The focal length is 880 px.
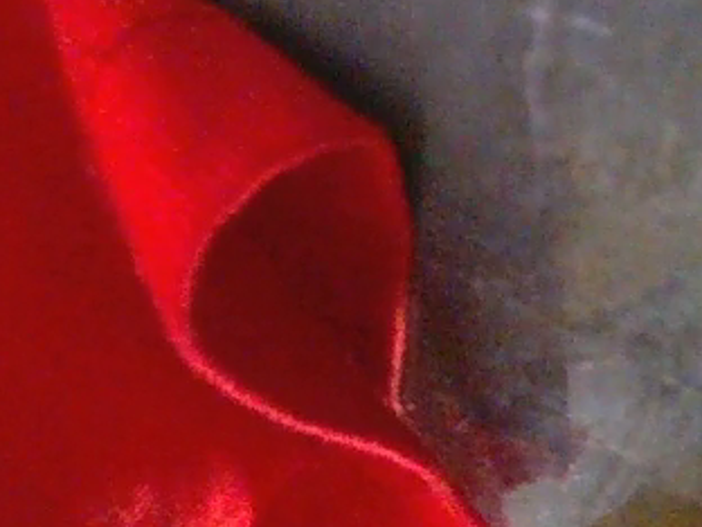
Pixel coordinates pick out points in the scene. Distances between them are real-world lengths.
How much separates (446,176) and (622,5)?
1.8cm

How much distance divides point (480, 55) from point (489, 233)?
1.3cm

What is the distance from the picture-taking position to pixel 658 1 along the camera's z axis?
3.4 centimetres

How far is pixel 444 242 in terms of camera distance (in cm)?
5.7

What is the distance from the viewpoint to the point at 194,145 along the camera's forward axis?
0.141ft

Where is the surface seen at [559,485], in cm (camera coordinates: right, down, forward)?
(1.8, 1.9, 7.3)

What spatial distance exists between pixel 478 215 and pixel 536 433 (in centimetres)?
2.4

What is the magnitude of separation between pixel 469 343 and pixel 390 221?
0.017m

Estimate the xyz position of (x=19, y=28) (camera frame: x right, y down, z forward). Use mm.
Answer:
(-21, -15, 56)

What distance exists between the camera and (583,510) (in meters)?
0.073

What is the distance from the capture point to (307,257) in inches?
2.22

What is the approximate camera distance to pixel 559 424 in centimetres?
6.5

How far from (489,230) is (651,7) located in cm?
2.0

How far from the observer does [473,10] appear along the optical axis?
0.134 feet

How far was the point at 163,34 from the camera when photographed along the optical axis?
4.7 centimetres

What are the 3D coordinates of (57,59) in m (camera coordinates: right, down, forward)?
(-0.018, -0.013, 0.056)

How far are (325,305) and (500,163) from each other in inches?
0.68

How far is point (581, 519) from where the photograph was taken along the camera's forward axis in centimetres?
7.5
